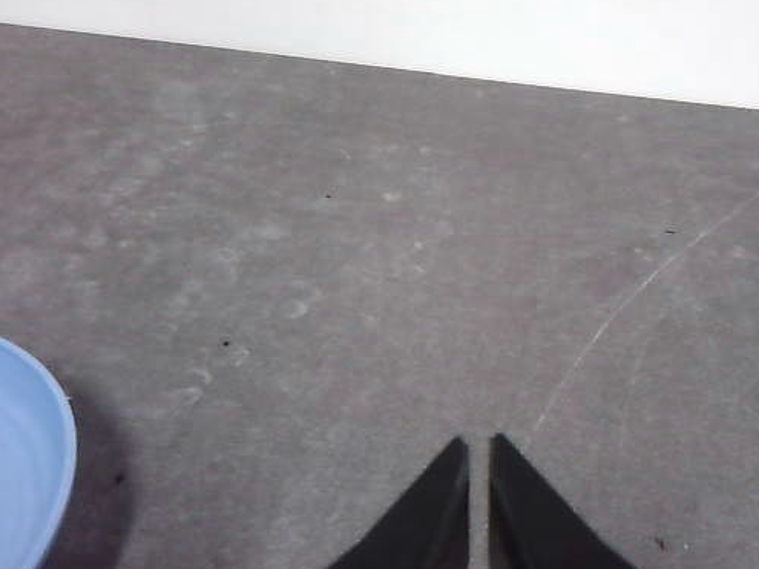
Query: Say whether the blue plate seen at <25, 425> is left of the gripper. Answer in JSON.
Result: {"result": true}
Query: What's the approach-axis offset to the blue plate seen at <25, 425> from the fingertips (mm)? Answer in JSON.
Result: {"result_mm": 114}
